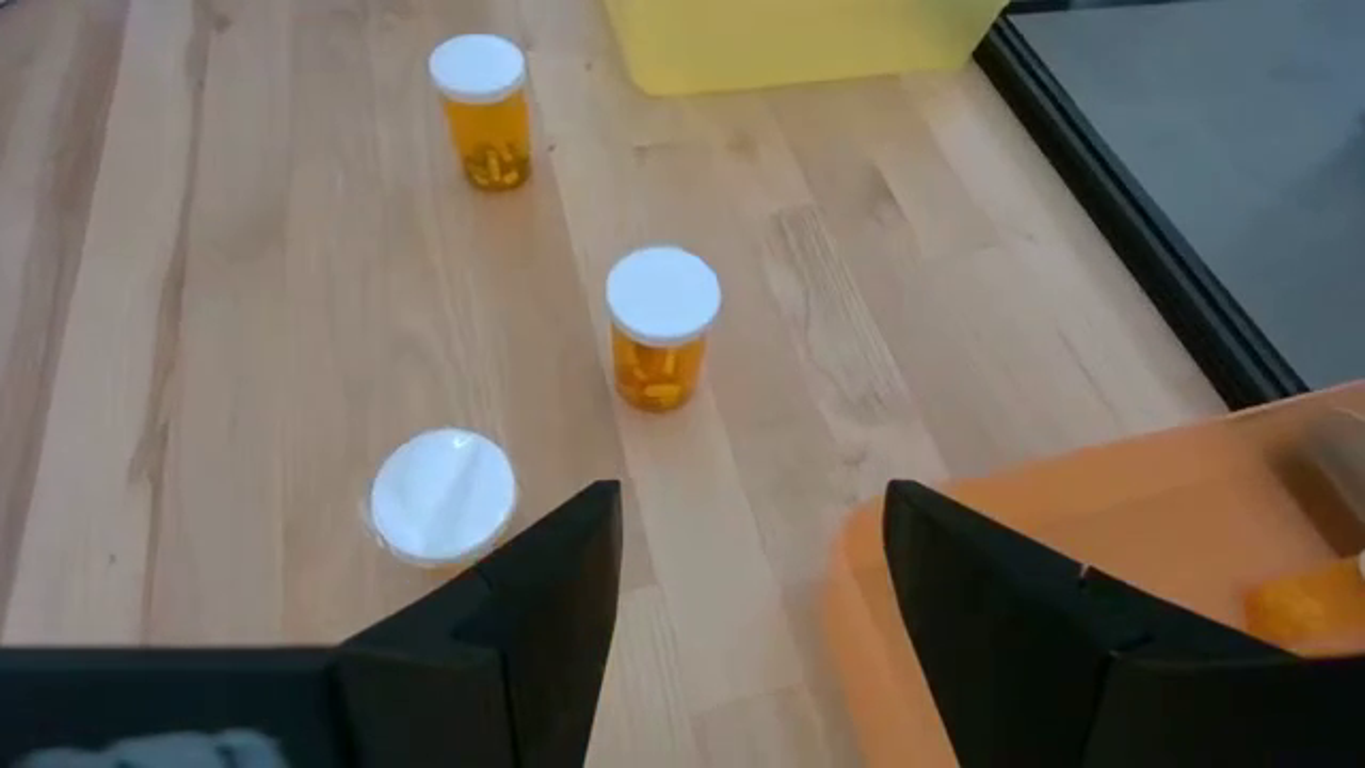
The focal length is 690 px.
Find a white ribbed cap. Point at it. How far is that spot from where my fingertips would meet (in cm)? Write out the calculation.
Where the fingertips would meet: at (751, 505), depth ≈ 10.9 cm
White ribbed cap: at (442, 491), depth ≈ 22.0 cm
Ahead = object depth − fingertip depth = 22.0 − 10.9 = 11.1 cm
Right of the fingertips ≈ -8.8 cm
Down from the fingertips ≈ 1.5 cm
Distance = √(ahead² + right² + down²) = √(11.1² + (-8.8)² + 1.5²) = 14.2 cm
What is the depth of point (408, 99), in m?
0.409
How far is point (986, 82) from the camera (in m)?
0.461
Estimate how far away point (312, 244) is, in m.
0.348
